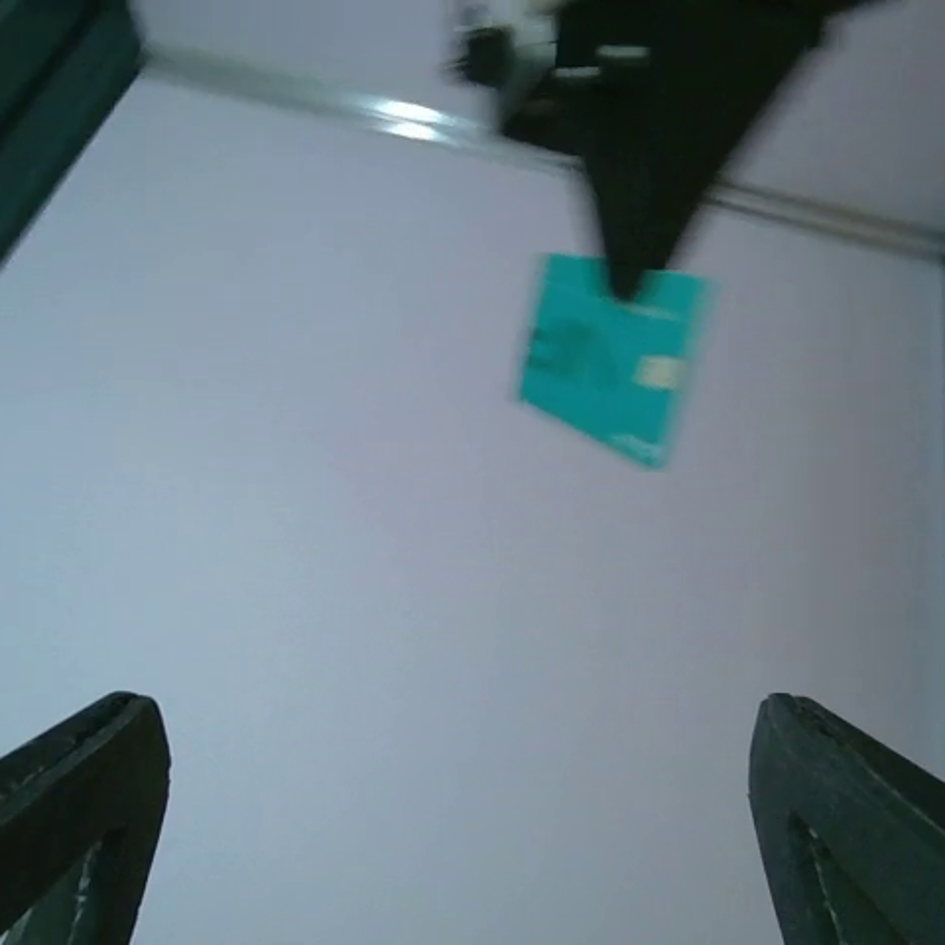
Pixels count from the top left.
The left/right displacement of the teal card seen at (607, 363) relative to the tool tip is 42 mm right.
The teal card seen at (607, 363) is at a depth of 228 mm.
